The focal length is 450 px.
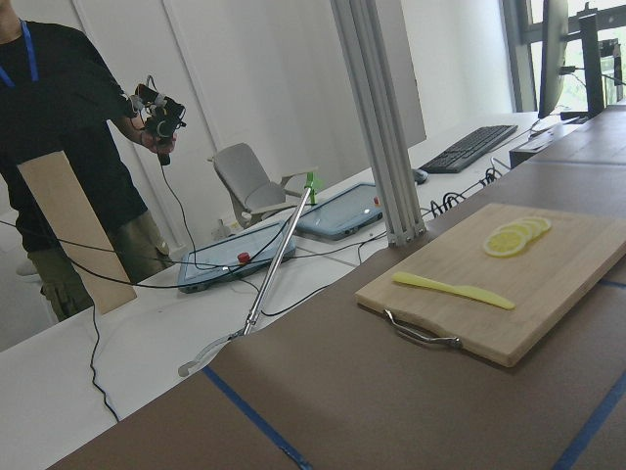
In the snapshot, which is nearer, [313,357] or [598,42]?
[313,357]

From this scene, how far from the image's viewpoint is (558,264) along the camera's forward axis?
603 mm

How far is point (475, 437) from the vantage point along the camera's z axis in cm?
41.0

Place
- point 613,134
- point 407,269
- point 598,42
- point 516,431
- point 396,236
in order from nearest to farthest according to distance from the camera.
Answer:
1. point 516,431
2. point 407,269
3. point 396,236
4. point 613,134
5. point 598,42

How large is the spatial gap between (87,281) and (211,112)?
65.56 inches

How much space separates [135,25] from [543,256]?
2.281 meters

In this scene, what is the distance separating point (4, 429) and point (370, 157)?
0.791 metres

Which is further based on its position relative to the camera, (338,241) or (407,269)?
(338,241)

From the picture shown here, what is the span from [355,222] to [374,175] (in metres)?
0.477

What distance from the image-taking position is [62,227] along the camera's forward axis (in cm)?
102.8

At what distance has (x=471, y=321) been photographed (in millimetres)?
534

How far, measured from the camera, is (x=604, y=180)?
863 millimetres

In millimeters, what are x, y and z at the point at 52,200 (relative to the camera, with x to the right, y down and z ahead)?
(-581, -83, 1012)

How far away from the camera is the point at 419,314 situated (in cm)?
57.5

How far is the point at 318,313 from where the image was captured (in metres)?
0.680

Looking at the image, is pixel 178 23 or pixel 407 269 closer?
pixel 407 269

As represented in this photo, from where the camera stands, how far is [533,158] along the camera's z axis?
109.1 cm

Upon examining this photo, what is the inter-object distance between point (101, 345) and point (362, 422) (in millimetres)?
755

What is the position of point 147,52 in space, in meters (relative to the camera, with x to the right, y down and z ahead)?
(-0.838, -0.935, 2.293)

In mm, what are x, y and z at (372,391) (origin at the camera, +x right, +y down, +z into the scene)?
(64, 168, 498)

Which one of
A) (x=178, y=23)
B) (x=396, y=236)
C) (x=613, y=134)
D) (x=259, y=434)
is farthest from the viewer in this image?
(x=178, y=23)

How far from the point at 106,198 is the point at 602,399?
139.3 centimetres

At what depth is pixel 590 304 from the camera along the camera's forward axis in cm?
53.8
